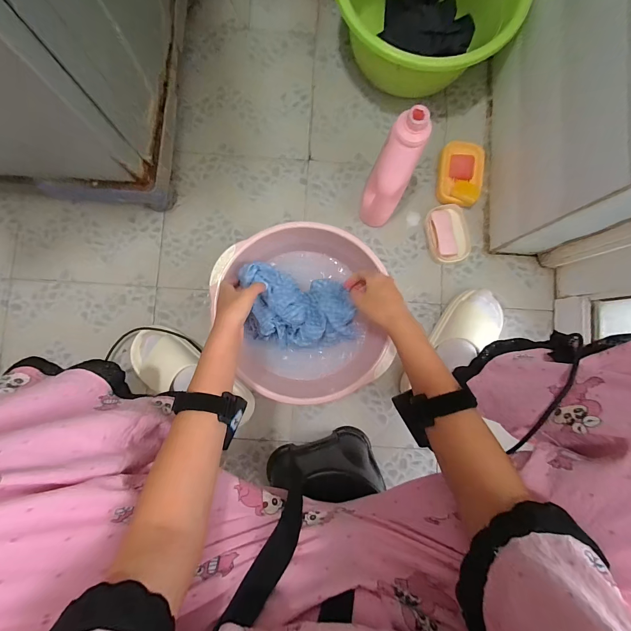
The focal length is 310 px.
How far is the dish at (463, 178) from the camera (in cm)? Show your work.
Edge pixels: (461, 141), (461, 207)
Real size: about 14.2 cm
Size in pixels = 207 - 141 = 66 px
Depth = focal length * real size / size in pixels = 310 * 14.2 / 66 = 66.7 cm
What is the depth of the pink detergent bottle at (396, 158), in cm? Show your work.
Edge pixels: (423, 105), (368, 225)
Real size: about 23.4 cm
Size in pixels = sqrt((423 - 368)^2 + (225 - 105)^2) = 132 px
Depth = focal length * real size / size in pixels = 310 * 23.4 / 132 = 55.0 cm
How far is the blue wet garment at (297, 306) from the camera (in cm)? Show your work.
Edge pixels: (238, 284), (356, 313)
Real size: about 22.1 cm
Size in pixels = sqrt((356 - 238)^2 + (313 - 284)^2) = 122 px
Depth = focal length * real size / size in pixels = 310 * 22.1 / 122 = 56.2 cm
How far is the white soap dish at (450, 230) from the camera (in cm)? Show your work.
Edge pixels: (447, 204), (447, 264)
Real size: about 12.5 cm
Size in pixels = 264 - 204 = 60 px
Depth = focal length * real size / size in pixels = 310 * 12.5 / 60 = 64.6 cm
